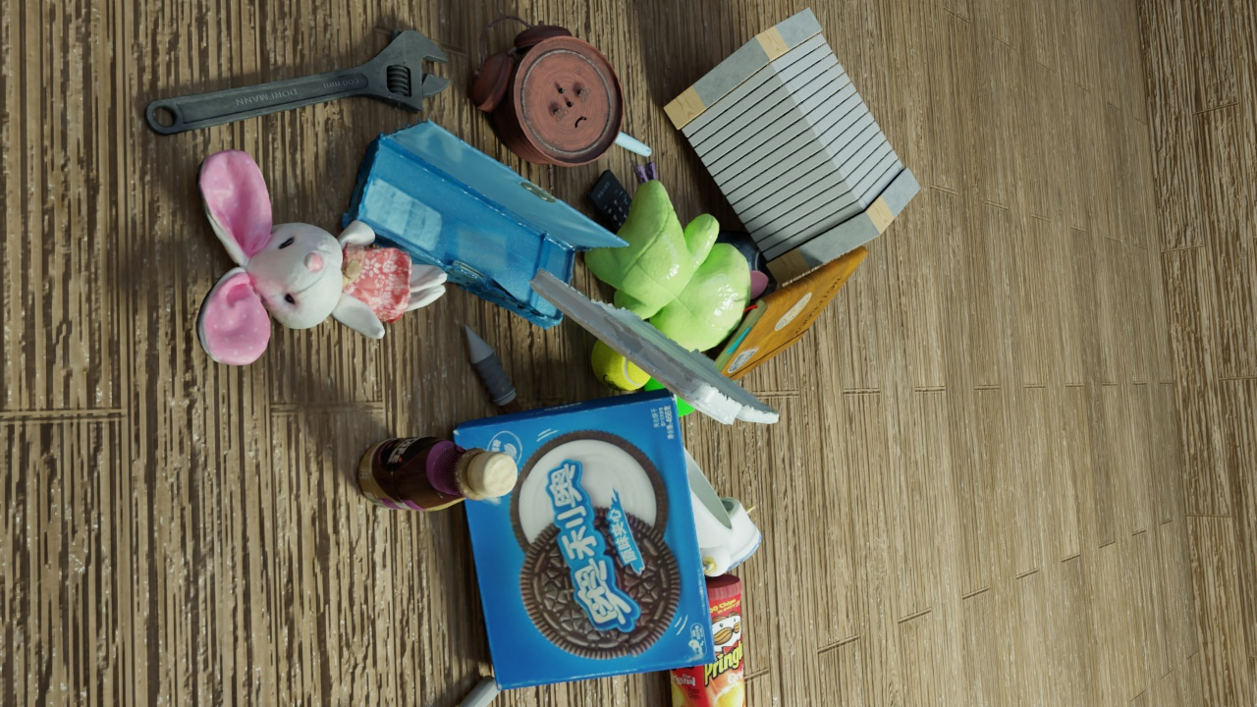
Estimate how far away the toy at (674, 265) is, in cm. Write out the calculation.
Opposite edges: (620, 226), (740, 320)
True size ≈ 15.7 cm
Apparent size = √((740 − 620)² + (320 − 226)²) = 152 px
Focal length ≈ 900 px
Distance from the camera = focal length × true size / apparent size = 900 × 15.7 / 152 = 93.0 cm
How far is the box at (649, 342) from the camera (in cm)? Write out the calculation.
Opposite edges: (542, 270), (758, 423)
True size ≈ 23.6 cm
Apparent size = √((758 − 542)² + (423 − 270)²) = 265 px
Distance from the camera = focal length × true size / apparent size = 900 × 23.6 / 265 = 80.2 cm
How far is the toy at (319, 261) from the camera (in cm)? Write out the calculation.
Opposite edges: (208, 291), (444, 291)
True size ≈ 18.3 cm
Apparent size = 444 − 208 = 236 px
Distance from the camera = focal length × true size / apparent size = 900 × 18.3 / 236 = 69.8 cm
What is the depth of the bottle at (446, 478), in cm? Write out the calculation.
Opposite edges: (357, 473), (518, 473)
True size ≈ 12.6 cm
Apparent size = 518 − 357 = 161 px
Distance from the camera = focal length × true size / apparent size = 900 × 12.6 / 161 = 70.4 cm
